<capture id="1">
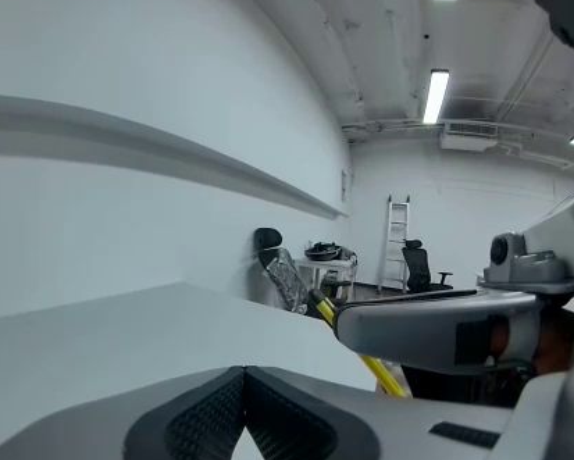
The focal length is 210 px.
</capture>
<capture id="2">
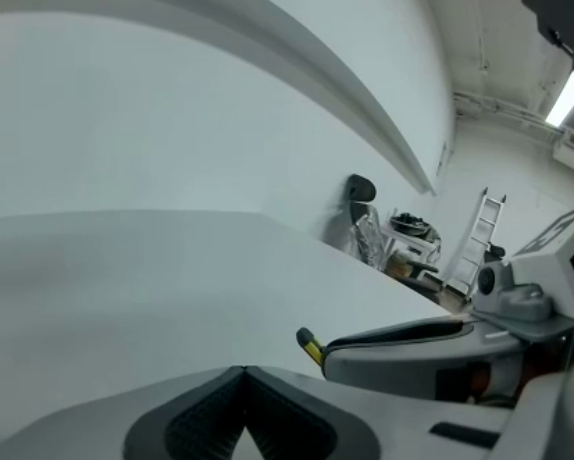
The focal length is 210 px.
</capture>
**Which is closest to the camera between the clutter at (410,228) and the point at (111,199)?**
the point at (111,199)

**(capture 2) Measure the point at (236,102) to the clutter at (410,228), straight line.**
178 centimetres

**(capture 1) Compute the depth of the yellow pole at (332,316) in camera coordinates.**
13 centimetres

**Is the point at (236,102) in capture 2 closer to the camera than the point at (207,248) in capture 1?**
yep

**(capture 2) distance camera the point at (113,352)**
13 centimetres

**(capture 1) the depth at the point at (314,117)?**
249 centimetres

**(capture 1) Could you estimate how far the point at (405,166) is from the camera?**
405 centimetres

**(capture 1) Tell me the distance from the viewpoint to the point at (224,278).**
134 centimetres

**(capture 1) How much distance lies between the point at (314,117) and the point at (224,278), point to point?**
218 centimetres

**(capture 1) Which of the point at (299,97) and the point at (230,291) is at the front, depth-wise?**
the point at (230,291)

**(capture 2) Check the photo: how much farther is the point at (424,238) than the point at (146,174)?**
140 centimetres

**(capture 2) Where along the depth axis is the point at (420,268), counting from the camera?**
145 centimetres

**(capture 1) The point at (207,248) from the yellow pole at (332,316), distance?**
119 centimetres

